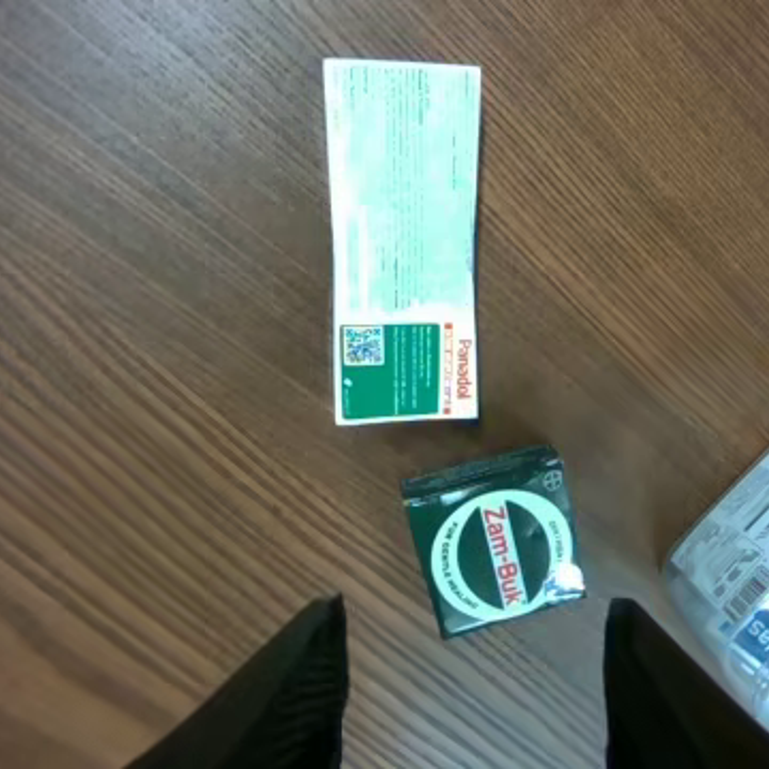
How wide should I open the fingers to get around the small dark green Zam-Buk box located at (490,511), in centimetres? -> 6.0
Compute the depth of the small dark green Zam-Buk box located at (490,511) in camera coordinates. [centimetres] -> 26.0
